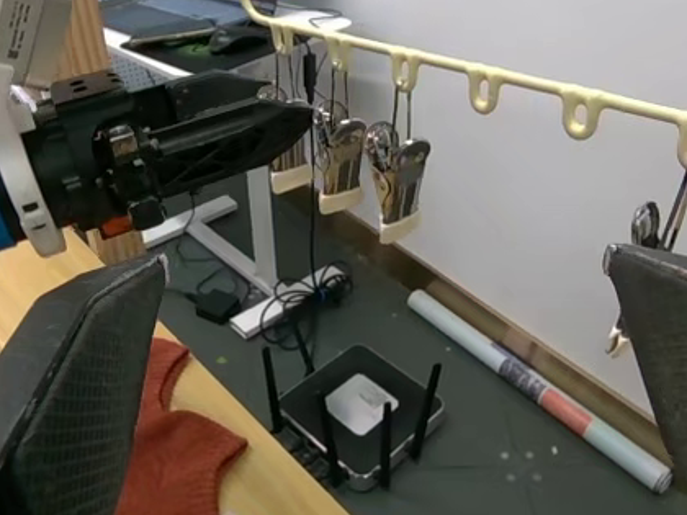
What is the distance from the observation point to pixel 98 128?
0.758 ft

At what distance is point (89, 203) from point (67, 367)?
0.183m

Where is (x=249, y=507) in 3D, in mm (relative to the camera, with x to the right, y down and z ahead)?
(-55, 145, 385)

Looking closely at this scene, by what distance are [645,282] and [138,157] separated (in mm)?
185

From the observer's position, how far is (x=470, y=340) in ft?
4.278

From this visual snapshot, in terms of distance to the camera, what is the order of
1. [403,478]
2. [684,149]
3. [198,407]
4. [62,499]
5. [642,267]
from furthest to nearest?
[403,478], [198,407], [684,149], [642,267], [62,499]

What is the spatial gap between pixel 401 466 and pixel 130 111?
0.978 meters

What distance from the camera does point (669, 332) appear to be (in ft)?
0.292

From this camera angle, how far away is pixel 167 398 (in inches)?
17.08

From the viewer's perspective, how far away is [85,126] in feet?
0.749

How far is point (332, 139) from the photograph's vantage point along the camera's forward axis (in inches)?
10.48

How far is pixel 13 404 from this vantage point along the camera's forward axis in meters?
0.063

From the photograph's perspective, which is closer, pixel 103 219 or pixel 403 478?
pixel 103 219

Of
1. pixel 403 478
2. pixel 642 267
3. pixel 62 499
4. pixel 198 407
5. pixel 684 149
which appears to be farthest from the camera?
pixel 403 478

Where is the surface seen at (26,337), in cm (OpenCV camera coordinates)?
(-3.6, 0.9, 7.2)

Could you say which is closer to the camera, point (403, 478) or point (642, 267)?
point (642, 267)

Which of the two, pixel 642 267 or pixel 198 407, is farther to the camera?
pixel 198 407

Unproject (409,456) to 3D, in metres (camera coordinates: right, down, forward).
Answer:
(0.112, 0.336, 1.115)

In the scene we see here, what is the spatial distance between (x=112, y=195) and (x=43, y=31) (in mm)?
63

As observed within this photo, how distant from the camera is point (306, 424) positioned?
43.75 inches

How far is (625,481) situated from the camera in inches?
43.46

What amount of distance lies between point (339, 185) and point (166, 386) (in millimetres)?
231

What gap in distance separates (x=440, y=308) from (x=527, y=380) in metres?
0.234
